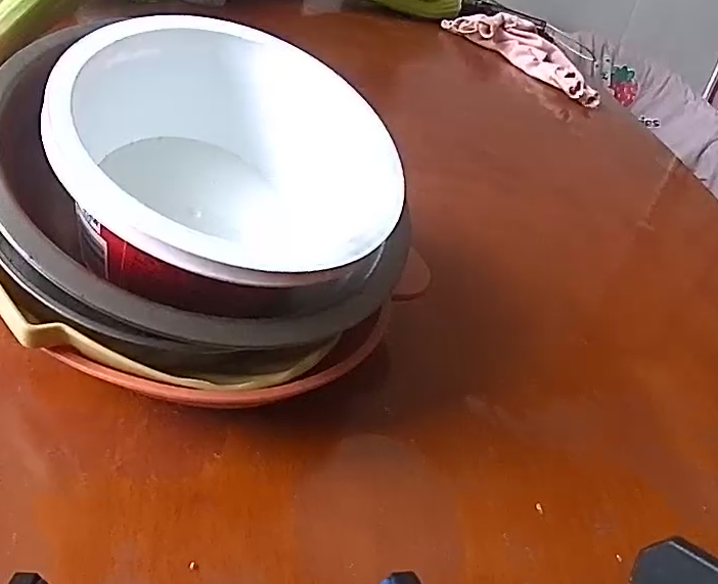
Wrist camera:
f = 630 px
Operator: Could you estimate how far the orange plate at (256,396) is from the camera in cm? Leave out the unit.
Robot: 17.1
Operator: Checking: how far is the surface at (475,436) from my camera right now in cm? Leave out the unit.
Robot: 22.4
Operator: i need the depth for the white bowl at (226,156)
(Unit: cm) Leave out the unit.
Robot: 22.9
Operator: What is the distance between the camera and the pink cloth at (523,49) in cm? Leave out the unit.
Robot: 66.8
